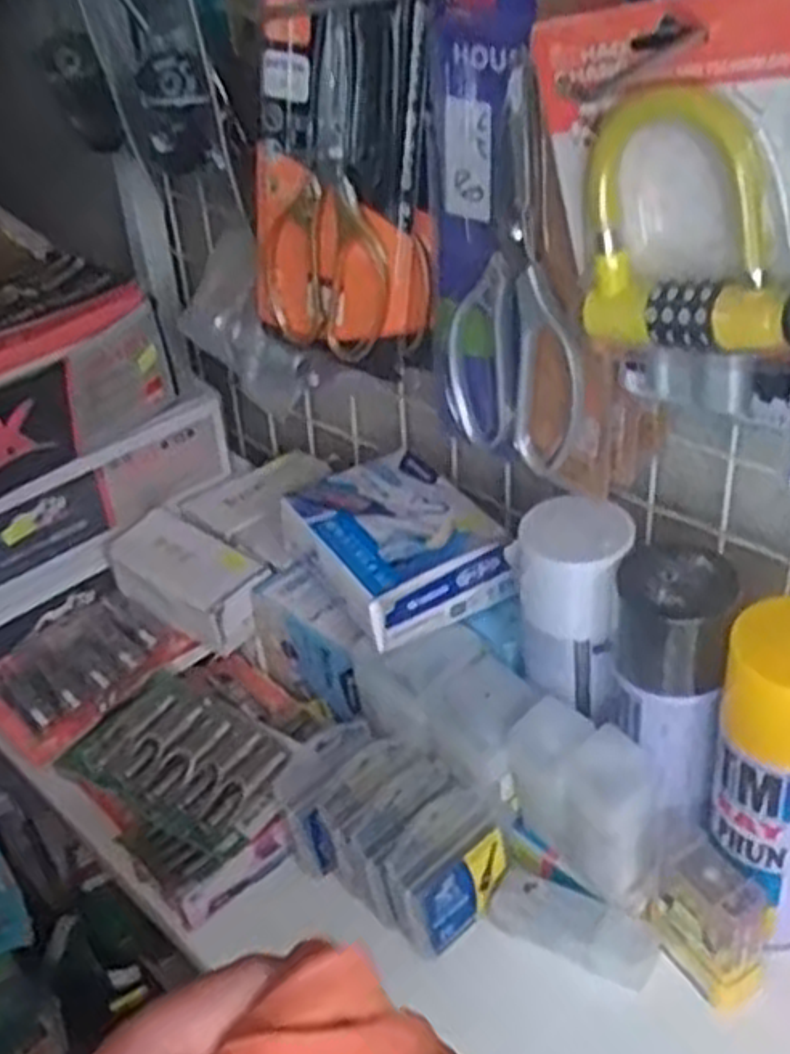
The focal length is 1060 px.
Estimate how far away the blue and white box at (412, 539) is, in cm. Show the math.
Opposite edges: (330, 585), (486, 513)
Physical size ≈ 11.2 cm
Size in the image = √((486 − 330)² + (585 − 513)²) = 172 px
Depth = focal length × physical size ÷ size in the image = 1060 × 11.2 ÷ 172 = 69.0 cm
